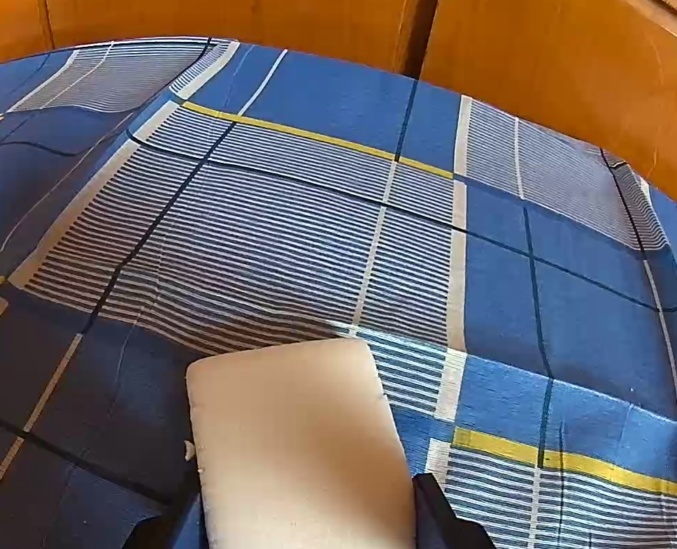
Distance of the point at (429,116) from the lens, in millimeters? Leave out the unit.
271
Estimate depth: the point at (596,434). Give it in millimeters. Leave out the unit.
142
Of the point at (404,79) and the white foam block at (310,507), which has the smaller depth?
white foam block at (310,507)
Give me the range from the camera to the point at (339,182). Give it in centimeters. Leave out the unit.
21.4
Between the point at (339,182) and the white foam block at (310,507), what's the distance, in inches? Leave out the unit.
6.2
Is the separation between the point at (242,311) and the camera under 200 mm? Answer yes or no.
yes
